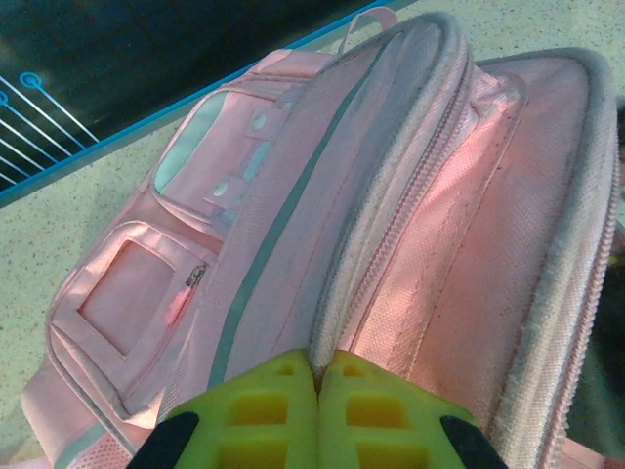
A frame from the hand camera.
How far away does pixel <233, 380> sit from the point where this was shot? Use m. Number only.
0.07
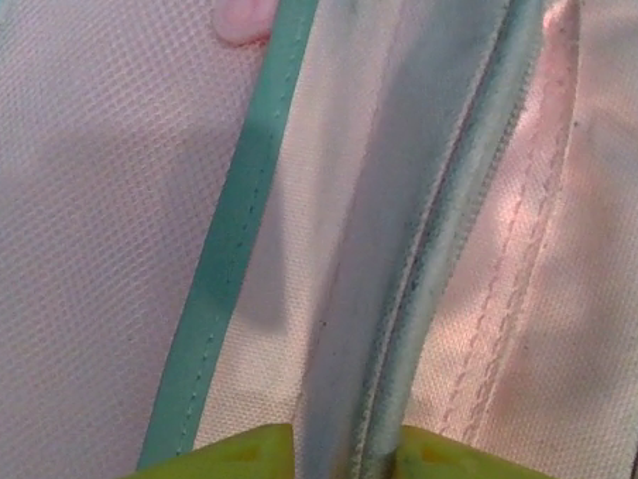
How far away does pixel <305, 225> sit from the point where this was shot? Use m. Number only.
0.12
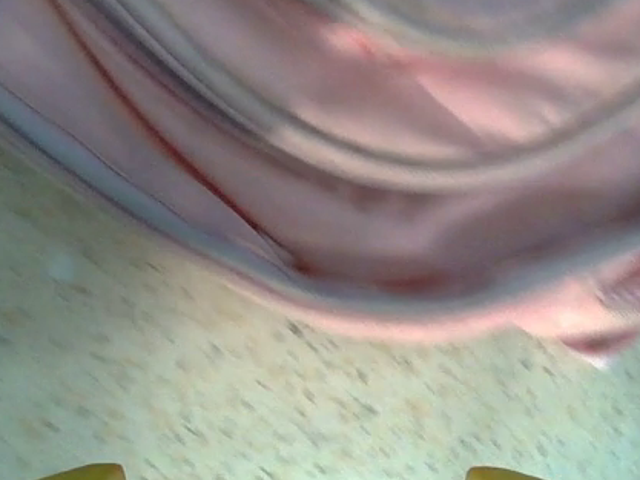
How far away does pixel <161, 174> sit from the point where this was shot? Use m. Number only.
0.13
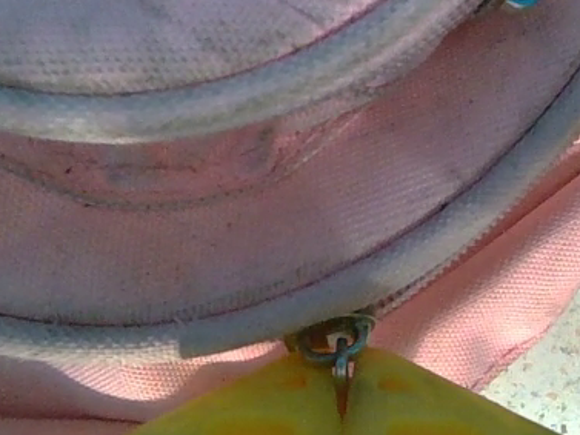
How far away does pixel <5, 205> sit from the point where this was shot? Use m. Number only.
0.08
